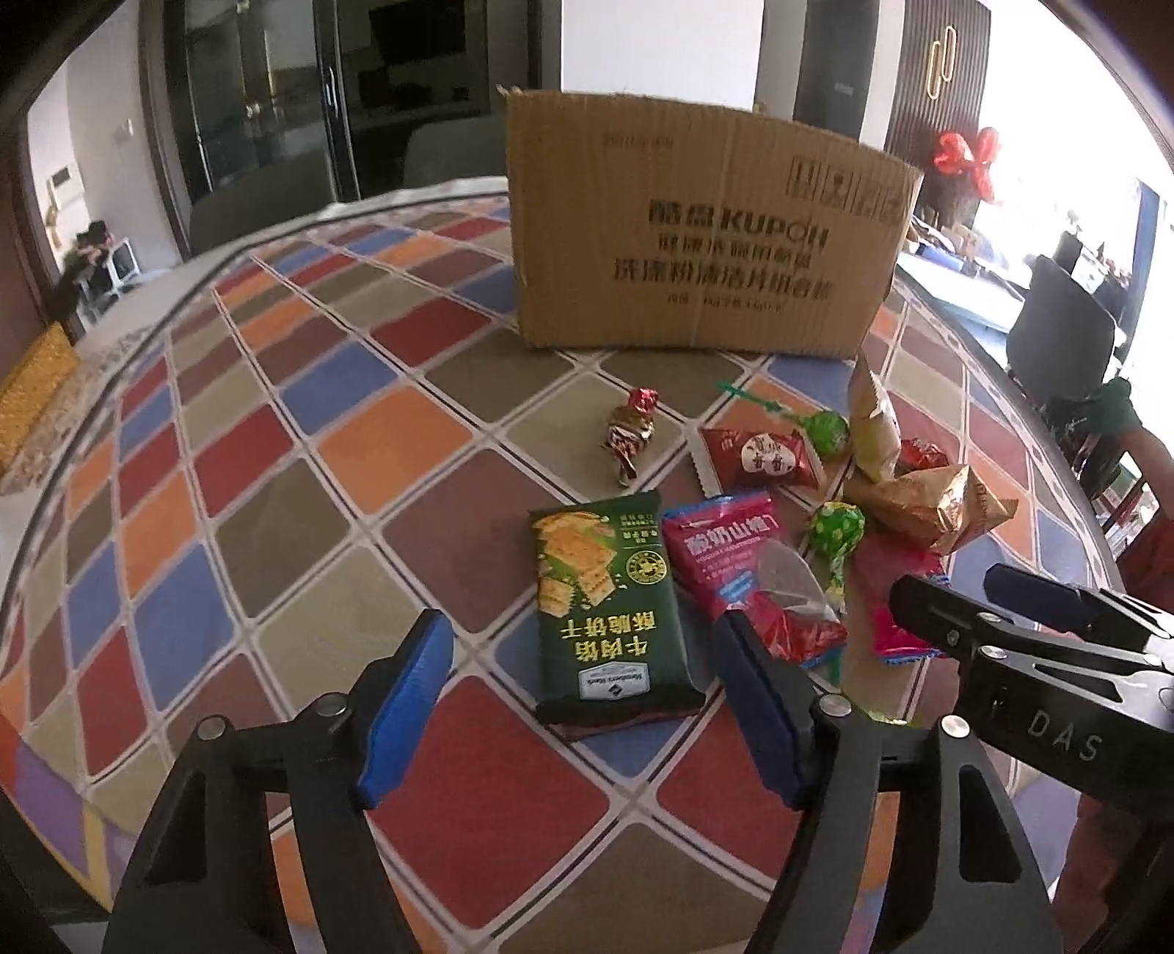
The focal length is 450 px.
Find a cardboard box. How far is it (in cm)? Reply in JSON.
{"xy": [697, 234], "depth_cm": 19.7}
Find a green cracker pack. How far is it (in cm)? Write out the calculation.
Position in the image: (606, 613)
Endpoints: (539, 629), (677, 600)
Span in the image = √((677 − 539)² + (629 − 600)²) = 141 px
Actual span ≈ 4.6 cm
Distance = focal length × actual span / span in the image = 450 × 4.6 / 141 = 14.7 cm
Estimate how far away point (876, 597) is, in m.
0.160
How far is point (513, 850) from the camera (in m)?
0.110
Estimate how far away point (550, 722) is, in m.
0.130
